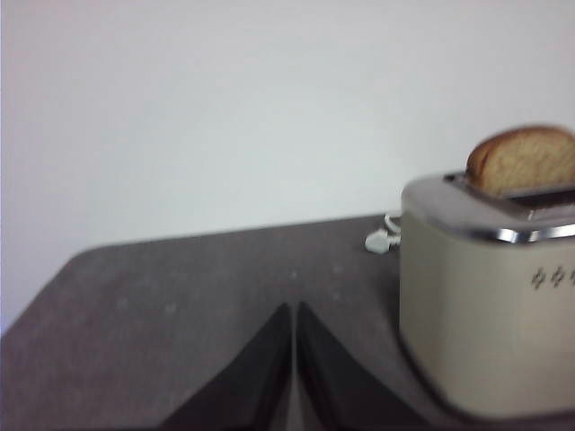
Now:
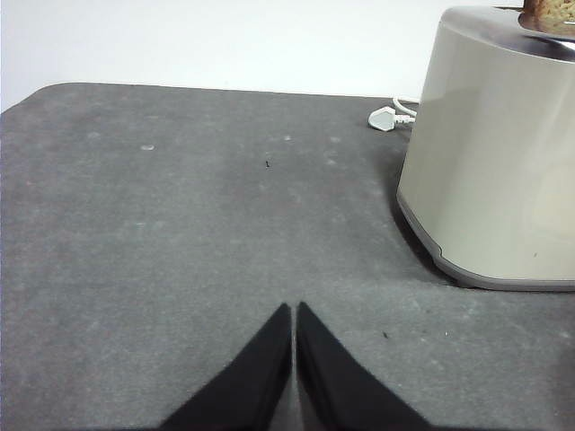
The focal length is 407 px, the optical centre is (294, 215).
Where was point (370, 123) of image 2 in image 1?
[367, 248]
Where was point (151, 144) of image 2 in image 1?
[173, 303]
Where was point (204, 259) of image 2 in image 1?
hidden
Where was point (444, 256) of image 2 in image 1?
[449, 398]
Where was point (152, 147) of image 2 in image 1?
[174, 307]
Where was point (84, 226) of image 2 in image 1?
[122, 408]
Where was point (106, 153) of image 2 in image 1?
[134, 320]
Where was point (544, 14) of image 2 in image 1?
[486, 180]
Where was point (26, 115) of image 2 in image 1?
[61, 290]
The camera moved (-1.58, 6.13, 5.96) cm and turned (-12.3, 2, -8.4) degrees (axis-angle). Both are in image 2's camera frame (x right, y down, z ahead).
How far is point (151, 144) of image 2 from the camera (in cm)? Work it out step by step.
Match in image 1: (173, 303)
Lens distortion: small
Without the rotation = (173, 303) rotated by (12.3, -2, 8.4) degrees = (155, 196)
Shift in y = 196 - 144 = 52 px
Pixels from centre = 196 - 215 = -19 px
Depth = (focal length · move down - pixels from centre · move ahead) / shift = (407 · 6.13 - (-19) · 5.96) / 52 = (2494.91 - (-113.24)) / 52 = 2608.15 / 52 = 50.2 cm
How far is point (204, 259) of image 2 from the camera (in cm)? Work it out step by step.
Match in image 1: hidden, so can't triangulate
Depth ≈ 32.8 cm
